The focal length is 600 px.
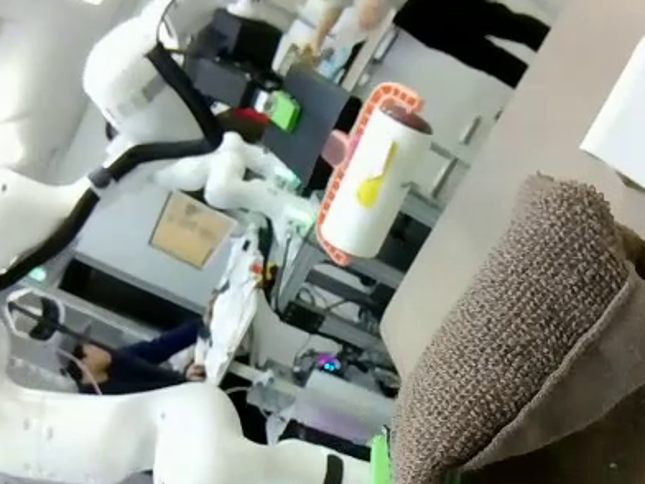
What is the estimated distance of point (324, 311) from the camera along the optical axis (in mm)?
2189

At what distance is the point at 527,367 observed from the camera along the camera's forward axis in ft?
0.349

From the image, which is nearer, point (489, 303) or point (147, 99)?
point (489, 303)

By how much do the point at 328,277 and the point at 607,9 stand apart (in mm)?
1654

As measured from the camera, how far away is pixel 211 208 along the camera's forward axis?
2.864 m

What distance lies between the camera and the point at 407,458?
110mm

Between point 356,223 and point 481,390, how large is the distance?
12.42 inches

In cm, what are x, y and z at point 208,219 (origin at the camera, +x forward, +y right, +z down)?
(288.7, -55.5, -11.1)

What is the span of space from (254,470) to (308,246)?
4.716 feet

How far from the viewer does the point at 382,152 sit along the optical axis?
39.9cm

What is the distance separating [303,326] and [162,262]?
144.9cm

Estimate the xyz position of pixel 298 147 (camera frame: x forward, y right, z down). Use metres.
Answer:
(0.508, -0.021, -0.080)

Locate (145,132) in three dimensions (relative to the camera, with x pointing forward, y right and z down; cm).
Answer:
(65.8, -20.1, -12.5)

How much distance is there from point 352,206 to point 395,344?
0.419m

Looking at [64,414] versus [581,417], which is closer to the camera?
[581,417]

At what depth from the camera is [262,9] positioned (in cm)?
58.1

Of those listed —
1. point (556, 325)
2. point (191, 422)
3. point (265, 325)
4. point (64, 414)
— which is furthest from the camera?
point (265, 325)

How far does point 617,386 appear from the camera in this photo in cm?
11.1

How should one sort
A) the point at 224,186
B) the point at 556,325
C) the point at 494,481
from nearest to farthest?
the point at 556,325 < the point at 494,481 < the point at 224,186

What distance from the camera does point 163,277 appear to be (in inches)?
132.67

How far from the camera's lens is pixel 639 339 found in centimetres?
11.0

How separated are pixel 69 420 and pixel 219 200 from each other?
1457 mm

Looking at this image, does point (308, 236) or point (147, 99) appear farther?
point (308, 236)
